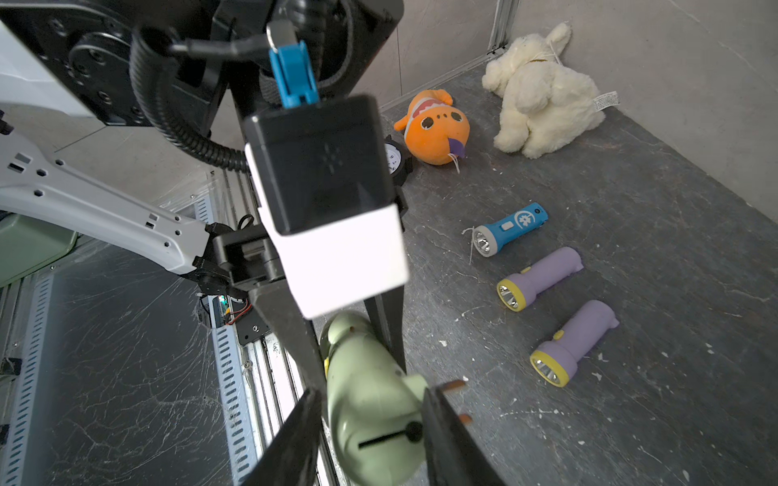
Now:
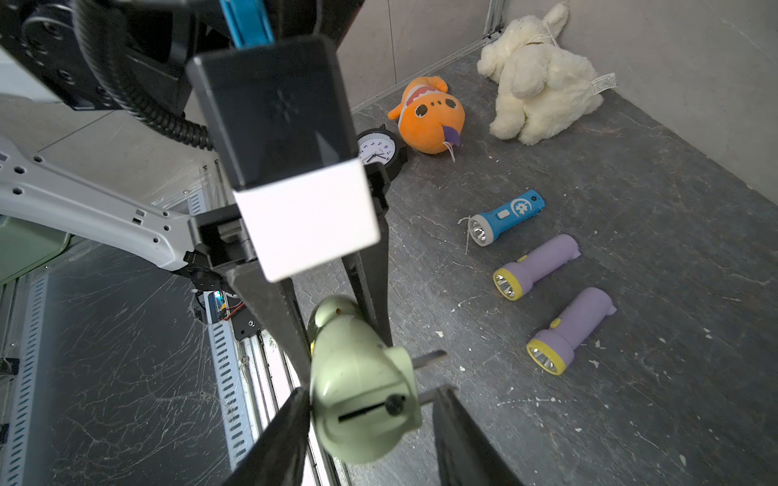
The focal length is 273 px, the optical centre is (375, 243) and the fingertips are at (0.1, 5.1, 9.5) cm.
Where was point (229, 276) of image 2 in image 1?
[252, 295]
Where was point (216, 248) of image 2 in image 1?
[238, 265]
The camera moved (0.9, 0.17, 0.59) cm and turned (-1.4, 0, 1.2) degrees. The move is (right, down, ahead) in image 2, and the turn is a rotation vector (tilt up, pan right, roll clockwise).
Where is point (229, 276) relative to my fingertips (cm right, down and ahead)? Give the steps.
Same point in image 1: (252, 295)
Lens distortion: small
Corrected for the turn = (252, 295) rotated by (1.4, 0, -1.2) degrees = (254, 291)
Disparity in x = 254 − 229 = 25 px
Pixels from centre = 254 − 375 = -121 px
Depth = (focal length × move right − pixels from centre × move ahead) / disparity = (273 × 0.9 − (-121) × 0.59) / 25 = (245.7 − (-71.39)) / 25 = 317.09 / 25 = 12.7 cm
Right of the camera = (x − centre x) × depth / focal length = (229 − 375) × 12.7 / 273 = -6.8 cm
Down from the camera = (y − centre y) × depth / focal length = (276 − 243) × 12.7 / 273 = 1.5 cm
From the fingertips = (right, down, depth) − fingertips = (-6.8, 1.5, 12.7) − (0.1, 5.1, 9.5) = (-6.9, -3.6, 3.2) cm
Between the fingers? no
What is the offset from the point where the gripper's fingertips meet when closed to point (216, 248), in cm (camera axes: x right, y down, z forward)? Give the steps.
Same point in image 1: (238, 265)
Lens distortion: small
Corrected for the turn = (238, 265) rotated by (1.4, 0, -1.2) degrees = (239, 261)
Disparity in x = 239 − 216 = 23 px
Pixels from centre = 239 − 375 = -136 px
Depth = (focal length × move right − pixels from centre × move ahead) / disparity = (273 × 0.9 − (-136) × 0.59) / 23 = (245.7 − (-80.24)) / 23 = 325.94 / 23 = 14.2 cm
Right of the camera = (x − centre x) × depth / focal length = (216 − 375) × 14.2 / 273 = -8.3 cm
Down from the camera = (y − centre y) × depth / focal length = (248 − 243) × 14.2 / 273 = 0.3 cm
From the fingertips = (right, down, depth) − fingertips = (-8.3, 0.3, 14.2) − (0.1, 5.1, 9.5) = (-8.4, -4.8, 4.7) cm
Between the fingers? no
